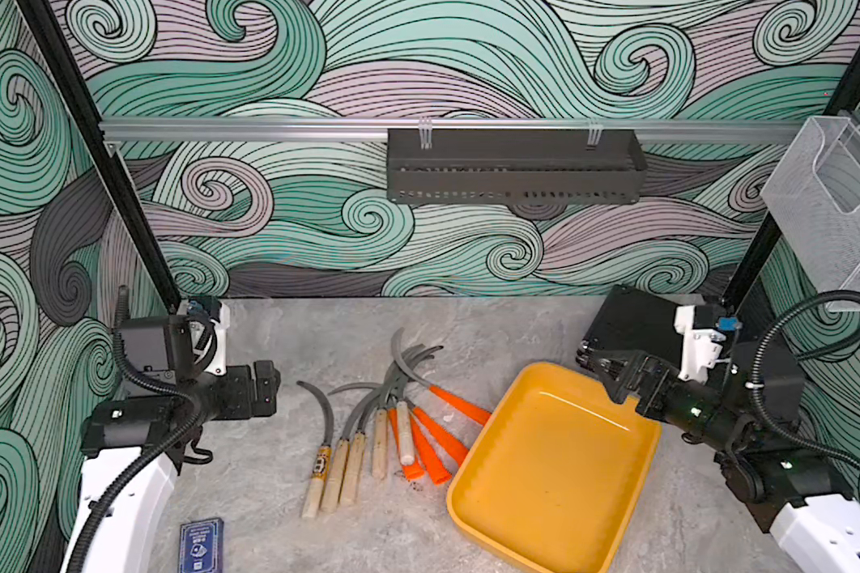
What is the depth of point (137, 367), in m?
0.564
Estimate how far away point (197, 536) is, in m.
0.889
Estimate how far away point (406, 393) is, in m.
1.074
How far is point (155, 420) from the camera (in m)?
0.513
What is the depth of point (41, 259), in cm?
86.5
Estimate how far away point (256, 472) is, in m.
0.985
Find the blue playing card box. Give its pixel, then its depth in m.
(202, 541), 0.884 m
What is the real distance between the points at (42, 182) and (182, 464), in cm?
58.8
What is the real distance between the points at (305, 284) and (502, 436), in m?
0.532
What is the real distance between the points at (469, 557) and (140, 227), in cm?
84.0
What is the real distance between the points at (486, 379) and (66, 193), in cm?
76.3
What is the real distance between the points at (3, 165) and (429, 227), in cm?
67.6
